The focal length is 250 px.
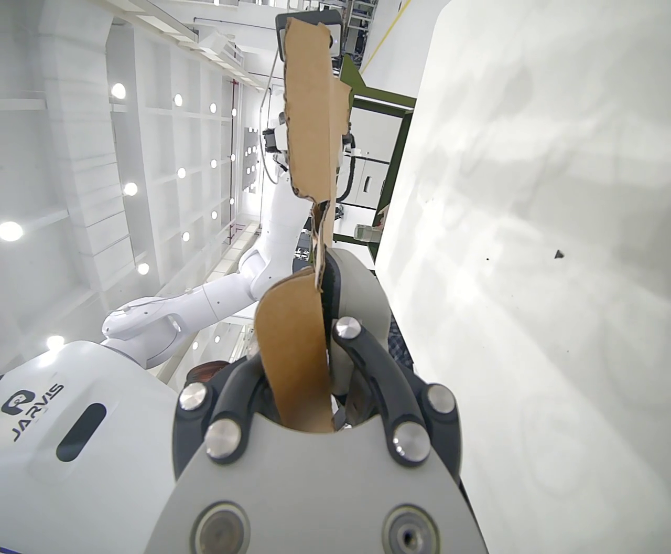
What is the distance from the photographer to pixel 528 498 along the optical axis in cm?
18.6

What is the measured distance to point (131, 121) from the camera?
354.0 cm

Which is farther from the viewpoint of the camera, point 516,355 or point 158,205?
point 158,205

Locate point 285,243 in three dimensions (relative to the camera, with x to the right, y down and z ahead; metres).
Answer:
(-0.084, -0.042, 0.450)

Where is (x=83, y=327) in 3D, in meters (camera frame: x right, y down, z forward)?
(-3.587, 0.862, 3.348)

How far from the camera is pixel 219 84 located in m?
5.265

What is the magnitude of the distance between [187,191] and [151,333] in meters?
5.415

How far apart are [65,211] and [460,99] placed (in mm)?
4685

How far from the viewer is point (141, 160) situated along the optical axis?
3.745m

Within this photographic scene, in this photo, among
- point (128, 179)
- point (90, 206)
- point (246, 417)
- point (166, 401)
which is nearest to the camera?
point (246, 417)

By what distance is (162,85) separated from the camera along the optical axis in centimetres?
388.9

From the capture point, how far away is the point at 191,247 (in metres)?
5.359

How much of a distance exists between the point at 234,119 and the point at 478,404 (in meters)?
7.329

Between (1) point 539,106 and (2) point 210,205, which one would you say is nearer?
(1) point 539,106

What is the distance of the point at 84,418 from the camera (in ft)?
0.873

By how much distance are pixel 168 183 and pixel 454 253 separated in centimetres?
537.0

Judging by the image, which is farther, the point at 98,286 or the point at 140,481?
the point at 98,286

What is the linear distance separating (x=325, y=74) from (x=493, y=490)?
360 mm

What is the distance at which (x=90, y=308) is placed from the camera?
3.425m

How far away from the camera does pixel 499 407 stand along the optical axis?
23.6 cm

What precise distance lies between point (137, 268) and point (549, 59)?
5.279 metres

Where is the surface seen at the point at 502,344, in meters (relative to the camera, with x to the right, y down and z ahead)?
(0.173, 0.078, 0.245)

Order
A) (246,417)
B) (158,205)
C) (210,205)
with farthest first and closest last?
1. (210,205)
2. (158,205)
3. (246,417)
